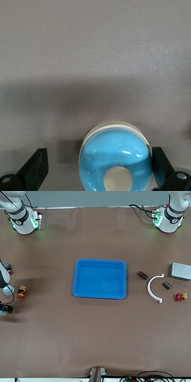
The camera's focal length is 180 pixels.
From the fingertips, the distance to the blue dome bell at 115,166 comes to 43 mm.
